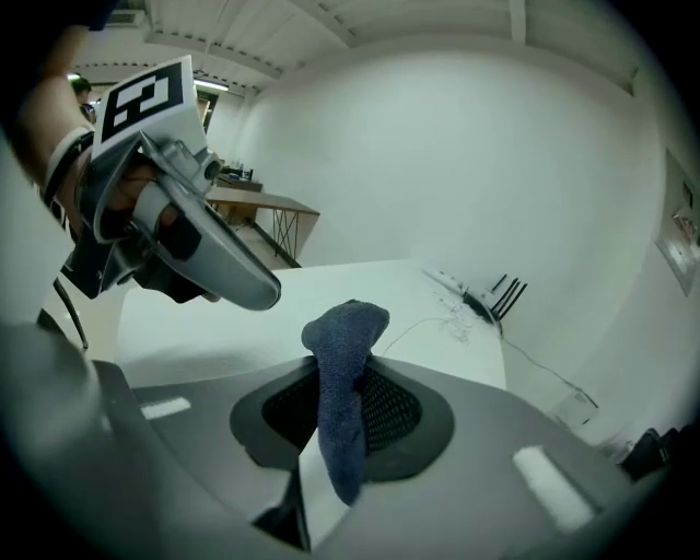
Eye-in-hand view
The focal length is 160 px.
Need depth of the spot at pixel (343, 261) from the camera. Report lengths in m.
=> 1.44 metres.
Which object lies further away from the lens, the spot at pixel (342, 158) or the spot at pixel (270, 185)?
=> The spot at pixel (270, 185).
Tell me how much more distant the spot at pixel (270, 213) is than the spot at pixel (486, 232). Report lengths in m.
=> 1.34 metres.
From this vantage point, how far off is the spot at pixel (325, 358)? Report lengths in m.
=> 0.09 metres.
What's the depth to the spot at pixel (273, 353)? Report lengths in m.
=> 0.22 metres.
